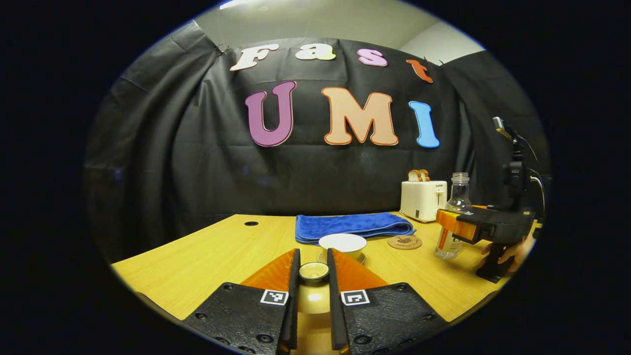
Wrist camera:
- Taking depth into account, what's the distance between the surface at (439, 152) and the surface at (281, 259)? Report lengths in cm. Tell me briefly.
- Roughly 89.9 cm.
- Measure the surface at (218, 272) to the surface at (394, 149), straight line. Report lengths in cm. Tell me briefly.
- approx 77.8 cm
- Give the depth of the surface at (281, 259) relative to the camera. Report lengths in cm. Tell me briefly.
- 12.5 cm, roughly.
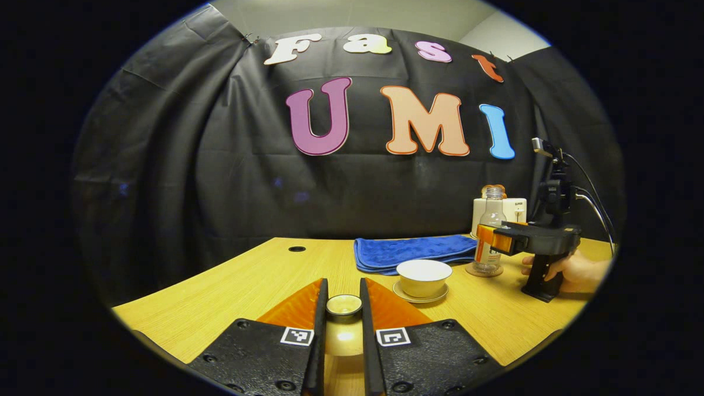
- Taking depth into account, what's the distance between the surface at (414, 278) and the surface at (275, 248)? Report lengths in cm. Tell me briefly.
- Roughly 44.5 cm.
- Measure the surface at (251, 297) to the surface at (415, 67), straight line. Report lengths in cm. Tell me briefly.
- approx 100.7 cm
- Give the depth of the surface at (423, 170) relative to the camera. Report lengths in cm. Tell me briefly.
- 63.1 cm, roughly.
